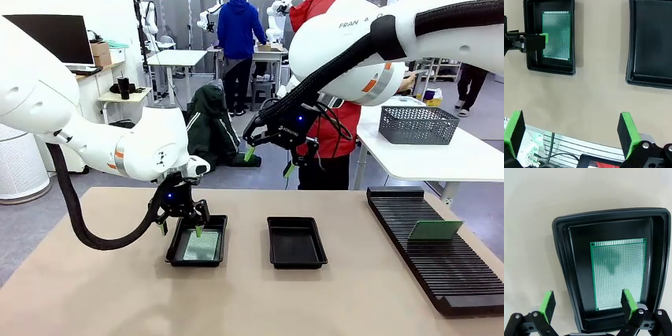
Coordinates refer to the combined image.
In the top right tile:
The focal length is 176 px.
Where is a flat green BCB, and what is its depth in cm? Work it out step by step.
Position in the image: (557, 34)
Edges: (555, 58), (556, 11)
Size in pixels = sqrt((556 - 555)^2 + (58 - 11)^2) = 47 px
True size ≈ 12.0 cm
Distance = focal length * true size / size in pixels = 176 * 12.0 / 47 = 44.9 cm
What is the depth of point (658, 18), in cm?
32.2
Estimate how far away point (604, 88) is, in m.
0.411
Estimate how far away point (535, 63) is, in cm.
46.8
